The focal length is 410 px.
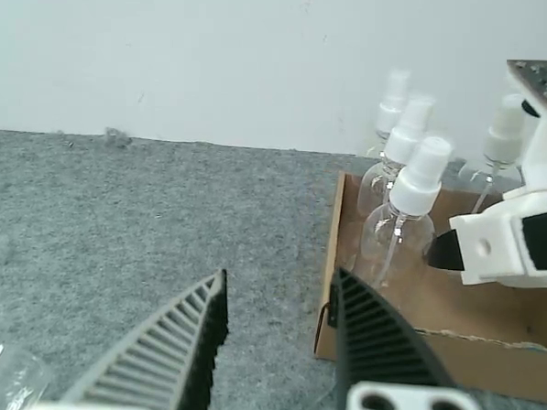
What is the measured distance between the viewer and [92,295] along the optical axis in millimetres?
326

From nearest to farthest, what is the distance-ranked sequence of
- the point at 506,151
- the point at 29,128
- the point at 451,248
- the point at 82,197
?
the point at 451,248 < the point at 506,151 < the point at 82,197 < the point at 29,128

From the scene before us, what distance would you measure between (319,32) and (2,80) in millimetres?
395

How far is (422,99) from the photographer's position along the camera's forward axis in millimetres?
272

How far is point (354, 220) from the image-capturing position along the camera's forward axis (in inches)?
15.80

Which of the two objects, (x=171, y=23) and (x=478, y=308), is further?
(x=171, y=23)

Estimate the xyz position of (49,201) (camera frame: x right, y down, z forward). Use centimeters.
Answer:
(-23.2, -0.3, 43.0)

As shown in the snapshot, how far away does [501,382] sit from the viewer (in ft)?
0.85

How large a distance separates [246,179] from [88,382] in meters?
0.40

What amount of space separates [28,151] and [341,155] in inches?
15.45

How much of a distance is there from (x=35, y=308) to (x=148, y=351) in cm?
27.4

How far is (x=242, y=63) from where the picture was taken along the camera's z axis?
0.49m

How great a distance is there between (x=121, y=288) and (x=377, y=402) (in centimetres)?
29.7

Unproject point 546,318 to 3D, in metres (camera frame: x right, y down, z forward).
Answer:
(0.201, 0.084, 0.305)

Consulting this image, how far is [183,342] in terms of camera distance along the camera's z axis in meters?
0.09

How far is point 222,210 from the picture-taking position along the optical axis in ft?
1.40

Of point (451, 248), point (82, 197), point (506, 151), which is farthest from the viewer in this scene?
point (82, 197)

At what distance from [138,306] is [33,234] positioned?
0.15 metres

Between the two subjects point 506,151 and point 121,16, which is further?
point 121,16

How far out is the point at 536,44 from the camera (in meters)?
0.46

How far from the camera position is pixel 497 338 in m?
0.31

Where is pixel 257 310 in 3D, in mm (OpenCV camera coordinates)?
(-13, 82, 320)

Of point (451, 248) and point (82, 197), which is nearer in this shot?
point (451, 248)
